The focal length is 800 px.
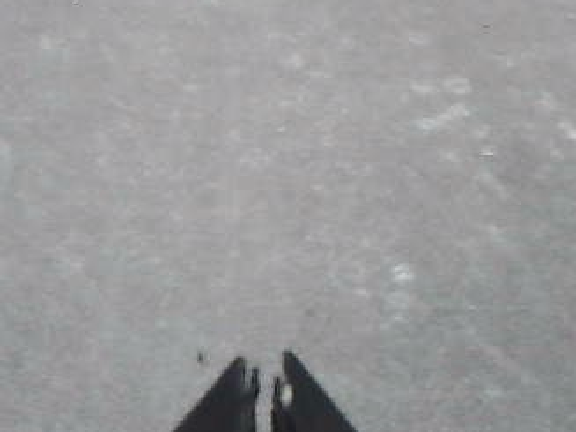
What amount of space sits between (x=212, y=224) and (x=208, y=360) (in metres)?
0.07

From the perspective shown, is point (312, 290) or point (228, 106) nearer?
point (312, 290)

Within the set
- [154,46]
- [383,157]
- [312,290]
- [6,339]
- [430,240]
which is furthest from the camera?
[154,46]

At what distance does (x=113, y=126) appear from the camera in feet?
1.14

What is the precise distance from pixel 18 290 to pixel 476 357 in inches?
6.12

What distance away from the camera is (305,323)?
274mm

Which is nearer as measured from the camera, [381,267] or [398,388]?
[398,388]

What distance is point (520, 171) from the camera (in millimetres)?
363

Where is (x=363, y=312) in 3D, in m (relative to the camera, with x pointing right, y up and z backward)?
(0.026, -0.034, -0.282)

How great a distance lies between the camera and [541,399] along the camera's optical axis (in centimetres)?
26.4

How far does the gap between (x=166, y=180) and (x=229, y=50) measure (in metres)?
0.12

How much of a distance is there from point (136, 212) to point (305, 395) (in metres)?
0.20

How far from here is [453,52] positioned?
0.44m

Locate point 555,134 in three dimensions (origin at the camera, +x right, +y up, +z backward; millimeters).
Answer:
(129, 39, -390)

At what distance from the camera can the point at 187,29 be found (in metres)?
0.42

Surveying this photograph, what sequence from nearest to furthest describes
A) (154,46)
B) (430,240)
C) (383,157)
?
1. (430,240)
2. (383,157)
3. (154,46)

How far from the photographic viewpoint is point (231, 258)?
0.963ft

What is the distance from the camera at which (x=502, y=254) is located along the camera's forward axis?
12.47 inches

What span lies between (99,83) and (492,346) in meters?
0.21

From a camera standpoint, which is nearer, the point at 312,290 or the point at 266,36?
the point at 312,290

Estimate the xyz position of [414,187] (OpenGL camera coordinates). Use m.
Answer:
(0.054, 0.012, -0.343)

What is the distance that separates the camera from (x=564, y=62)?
17.73 inches

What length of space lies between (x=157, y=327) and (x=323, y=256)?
0.07 meters
